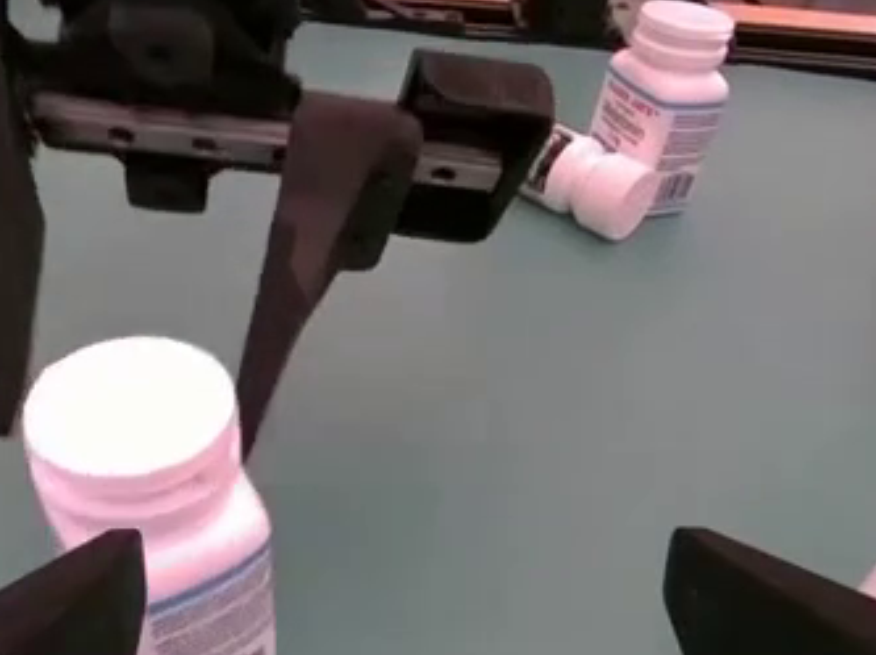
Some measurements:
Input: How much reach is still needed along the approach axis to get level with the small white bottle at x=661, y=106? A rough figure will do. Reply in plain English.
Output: The fingertips would come level with the small white bottle at x=661, y=106 after a forward move of 28 cm.
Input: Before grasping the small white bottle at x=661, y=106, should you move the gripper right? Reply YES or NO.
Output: YES
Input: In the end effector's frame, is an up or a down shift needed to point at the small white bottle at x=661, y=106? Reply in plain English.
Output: For pointing at the small white bottle at x=661, y=106, the required vertical shift in the tool frame is up.
